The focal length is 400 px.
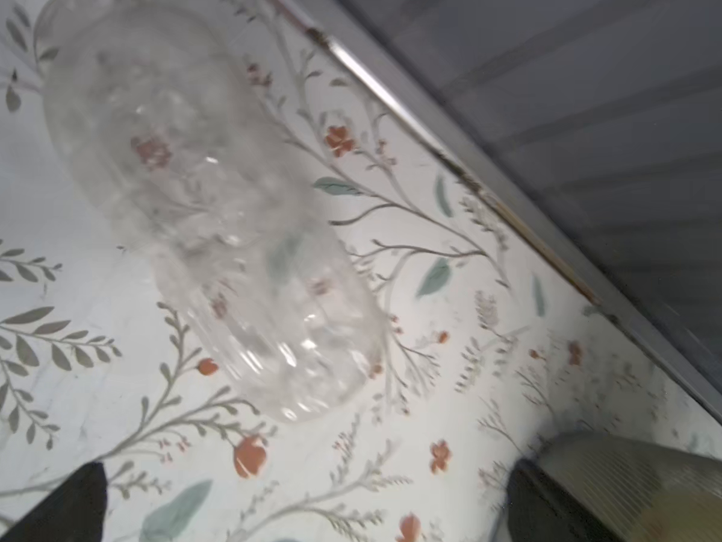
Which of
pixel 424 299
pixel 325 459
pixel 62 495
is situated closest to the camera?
pixel 62 495

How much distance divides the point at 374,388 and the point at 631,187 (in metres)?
0.217

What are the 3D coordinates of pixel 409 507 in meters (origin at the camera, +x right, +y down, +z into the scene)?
(0.024, 0.118, 0.229)

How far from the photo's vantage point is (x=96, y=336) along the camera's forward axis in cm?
13.9

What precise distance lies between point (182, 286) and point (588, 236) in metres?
0.329

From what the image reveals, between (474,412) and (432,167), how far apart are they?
14.1 centimetres

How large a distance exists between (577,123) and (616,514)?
207 mm

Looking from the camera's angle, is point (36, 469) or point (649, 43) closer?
point (36, 469)

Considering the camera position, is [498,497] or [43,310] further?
[498,497]

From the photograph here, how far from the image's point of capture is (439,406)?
0.244 m

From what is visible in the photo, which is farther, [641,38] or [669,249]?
[669,249]

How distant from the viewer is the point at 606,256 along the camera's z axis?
37.8cm

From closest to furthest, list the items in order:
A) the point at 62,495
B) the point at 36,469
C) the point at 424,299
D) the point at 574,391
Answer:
the point at 62,495
the point at 36,469
the point at 424,299
the point at 574,391

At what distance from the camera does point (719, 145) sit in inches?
9.61

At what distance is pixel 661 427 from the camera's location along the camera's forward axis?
0.406 meters

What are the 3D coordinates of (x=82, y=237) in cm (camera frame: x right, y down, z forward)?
(-10.3, -1.1, 13.6)

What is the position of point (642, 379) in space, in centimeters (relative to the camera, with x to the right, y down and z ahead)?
(23.6, 8.5, 38.9)

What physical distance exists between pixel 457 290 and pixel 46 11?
0.235 metres

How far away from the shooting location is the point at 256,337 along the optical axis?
0.174 meters

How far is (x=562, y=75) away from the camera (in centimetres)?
23.5

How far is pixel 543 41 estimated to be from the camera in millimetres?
221

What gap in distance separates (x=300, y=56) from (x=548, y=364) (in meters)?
0.252

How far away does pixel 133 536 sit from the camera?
0.481 feet
